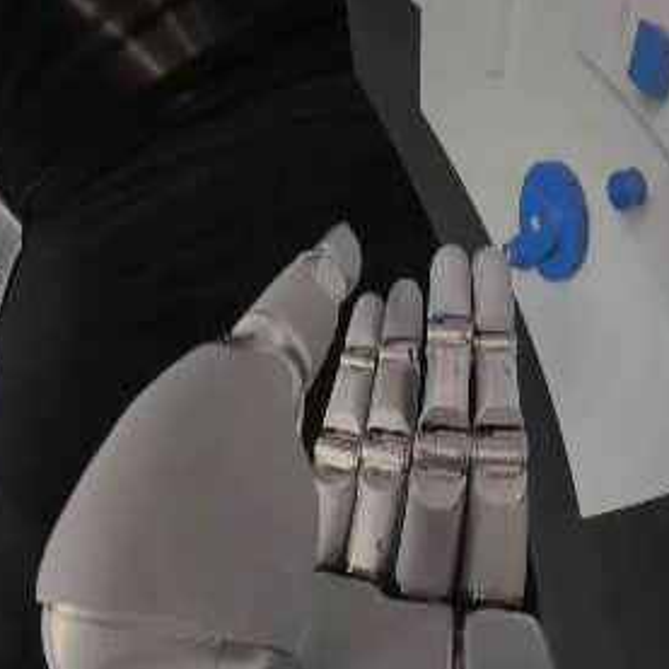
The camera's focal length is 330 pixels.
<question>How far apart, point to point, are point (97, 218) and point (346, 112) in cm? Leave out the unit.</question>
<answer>111.9</answer>
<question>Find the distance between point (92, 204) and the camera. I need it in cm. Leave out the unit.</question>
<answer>122.2</answer>
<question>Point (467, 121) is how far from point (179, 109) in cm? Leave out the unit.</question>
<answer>148.8</answer>
